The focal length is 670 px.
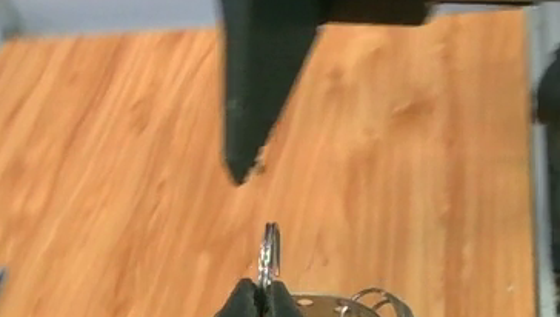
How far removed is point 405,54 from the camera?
761 mm

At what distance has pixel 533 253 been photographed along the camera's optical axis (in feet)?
1.84

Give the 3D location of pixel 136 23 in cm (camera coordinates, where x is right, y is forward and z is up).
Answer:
(-20.9, 96.8, 19.3)

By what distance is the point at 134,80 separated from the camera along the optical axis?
2.739ft

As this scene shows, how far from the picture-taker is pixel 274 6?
0.20 meters

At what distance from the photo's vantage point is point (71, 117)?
0.81 meters

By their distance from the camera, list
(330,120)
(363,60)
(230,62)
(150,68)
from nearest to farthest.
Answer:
(230,62), (330,120), (363,60), (150,68)

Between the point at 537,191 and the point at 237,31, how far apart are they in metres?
0.48

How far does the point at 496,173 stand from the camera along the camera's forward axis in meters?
0.63

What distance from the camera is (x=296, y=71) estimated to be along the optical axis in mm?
221

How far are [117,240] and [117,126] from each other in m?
0.17

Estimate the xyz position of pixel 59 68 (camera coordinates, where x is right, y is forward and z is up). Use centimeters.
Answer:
(-29.5, 88.8, 11.9)

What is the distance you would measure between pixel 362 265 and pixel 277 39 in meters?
0.41

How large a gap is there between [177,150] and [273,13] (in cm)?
54.6

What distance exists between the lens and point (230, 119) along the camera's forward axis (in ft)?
0.63

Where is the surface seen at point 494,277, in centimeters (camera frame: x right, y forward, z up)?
(17.9, 55.4, -10.0)

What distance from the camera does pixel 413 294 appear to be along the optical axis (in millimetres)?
559

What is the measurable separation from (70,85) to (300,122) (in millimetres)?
326

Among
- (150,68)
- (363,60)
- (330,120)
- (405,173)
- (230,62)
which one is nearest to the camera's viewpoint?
(230,62)

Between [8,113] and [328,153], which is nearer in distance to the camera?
[328,153]

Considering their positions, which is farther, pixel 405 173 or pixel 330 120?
pixel 330 120

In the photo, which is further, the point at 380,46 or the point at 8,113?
the point at 8,113

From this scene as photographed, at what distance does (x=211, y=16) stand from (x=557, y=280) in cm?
58.6
